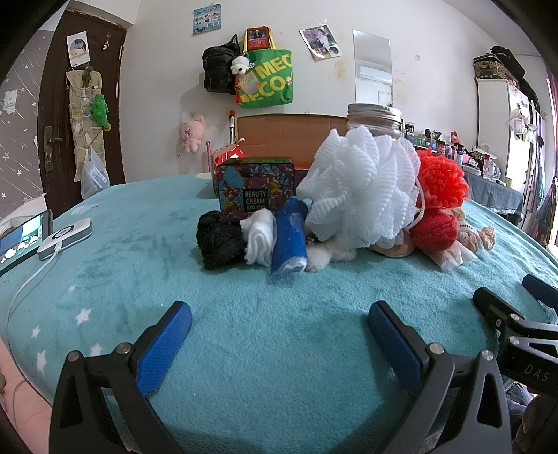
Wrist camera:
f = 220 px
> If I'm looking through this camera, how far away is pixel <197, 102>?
113.4 cm.
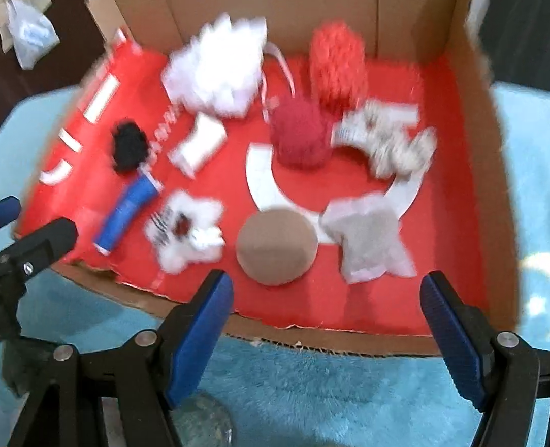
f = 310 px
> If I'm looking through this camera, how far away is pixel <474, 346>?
6.5 cm.
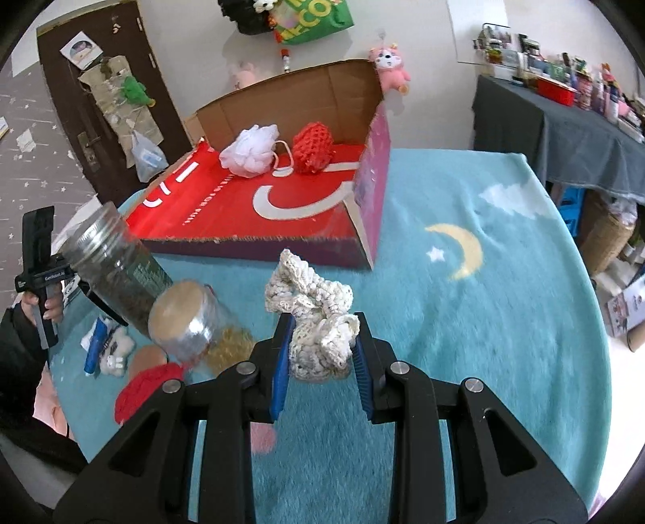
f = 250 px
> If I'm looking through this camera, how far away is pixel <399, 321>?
15.7 cm.
